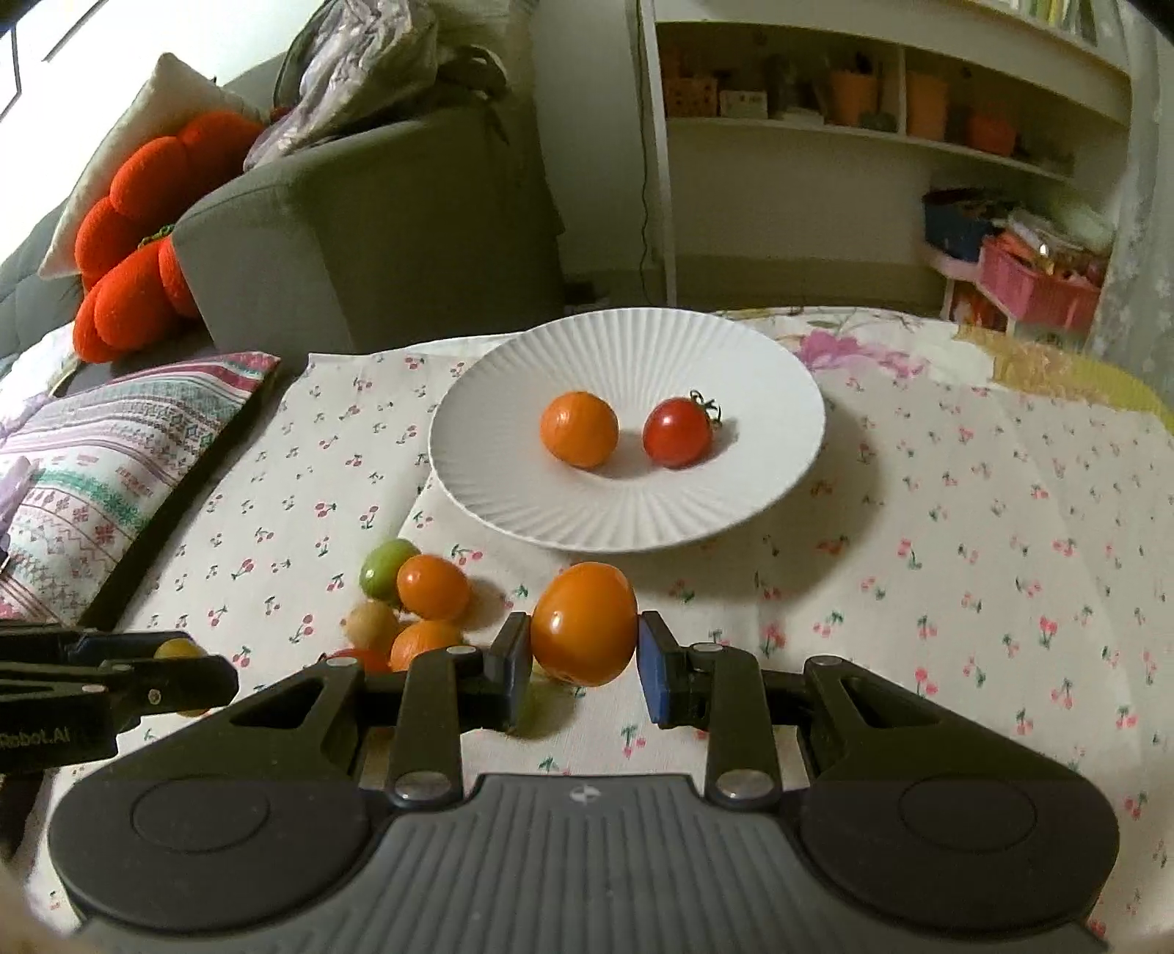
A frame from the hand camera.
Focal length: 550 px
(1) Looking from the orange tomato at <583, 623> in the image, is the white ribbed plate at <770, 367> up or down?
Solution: up
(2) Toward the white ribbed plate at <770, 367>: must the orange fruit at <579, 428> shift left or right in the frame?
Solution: right
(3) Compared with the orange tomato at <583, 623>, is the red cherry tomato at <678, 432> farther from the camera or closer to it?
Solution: farther
